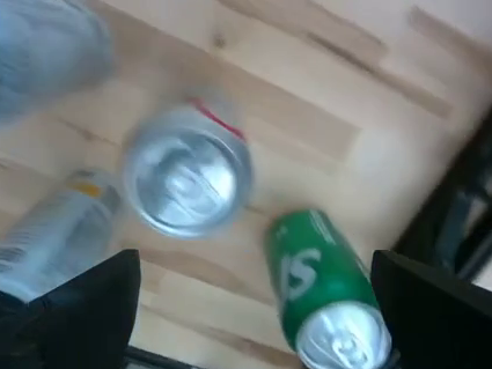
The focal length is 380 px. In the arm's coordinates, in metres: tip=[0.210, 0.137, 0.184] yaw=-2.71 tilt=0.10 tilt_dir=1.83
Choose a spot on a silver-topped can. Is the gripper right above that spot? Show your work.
Silver-topped can: pixel (186, 183)
Spot straight below the gripper: (255, 170)
Error right in the image ~ -0.030 m
Error up in the image ~ 0.001 m
Image right, in the arm's axes = (cos(yaw), sin(yaw)) = (cos(-2.71), sin(-2.71)) = (-0.908, -0.418)
Image up, in the arm's axes = (-sin(yaw), cos(yaw)) = (0.418, -0.908)
Move = error right * image right + error up * image up = -0.030 * (-0.908, -0.418) + 0.001 * (0.418, -0.908) = (0.028, 0.012) m
Target = tip + move = (0.210, 0.137) + (0.028, 0.012) = (0.238, 0.149) m
Length of the move = sqrt(0.028**2 + 0.012**2) = 0.030 m
Lined up (within 0.02 m)? 0.030 >= 0.02, so no
